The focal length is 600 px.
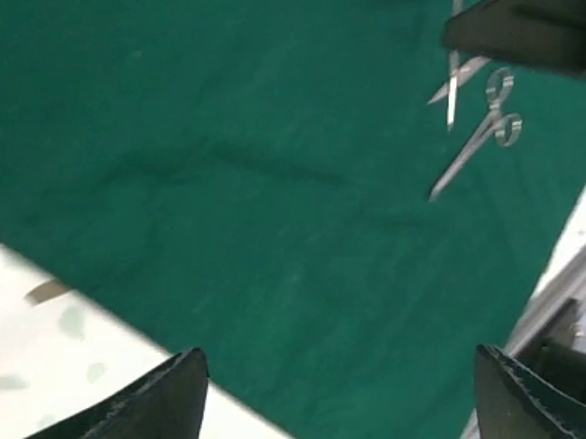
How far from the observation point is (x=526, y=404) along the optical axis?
0.10 metres

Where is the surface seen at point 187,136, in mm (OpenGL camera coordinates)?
(-44, 35, -268)

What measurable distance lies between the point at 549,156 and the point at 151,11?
40.5 centimetres

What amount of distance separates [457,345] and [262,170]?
0.881ft

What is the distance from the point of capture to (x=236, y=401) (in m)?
0.32

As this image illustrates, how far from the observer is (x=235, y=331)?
0.31 m

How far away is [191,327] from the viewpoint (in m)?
0.29

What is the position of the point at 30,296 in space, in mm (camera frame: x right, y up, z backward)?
(-99, -30, -240)

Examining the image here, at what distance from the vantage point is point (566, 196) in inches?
22.81

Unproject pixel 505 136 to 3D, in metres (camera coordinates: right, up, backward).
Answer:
(0.169, 0.067, -0.465)

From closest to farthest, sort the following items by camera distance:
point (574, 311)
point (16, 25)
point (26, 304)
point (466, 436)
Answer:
1. point (16, 25)
2. point (26, 304)
3. point (466, 436)
4. point (574, 311)

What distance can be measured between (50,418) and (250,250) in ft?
0.38

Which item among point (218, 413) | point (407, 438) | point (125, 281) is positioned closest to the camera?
point (125, 281)

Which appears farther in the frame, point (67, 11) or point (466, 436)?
point (466, 436)

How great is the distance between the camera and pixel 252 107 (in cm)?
28.8

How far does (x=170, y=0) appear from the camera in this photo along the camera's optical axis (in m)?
0.25

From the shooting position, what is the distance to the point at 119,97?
0.800 feet

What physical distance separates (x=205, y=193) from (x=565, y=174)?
1.371ft

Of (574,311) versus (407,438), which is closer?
(407,438)

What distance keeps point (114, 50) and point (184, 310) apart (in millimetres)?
117

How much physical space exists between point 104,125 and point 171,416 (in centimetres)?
14.8

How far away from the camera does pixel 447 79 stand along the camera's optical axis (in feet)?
1.29

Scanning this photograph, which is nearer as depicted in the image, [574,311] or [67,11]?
[67,11]
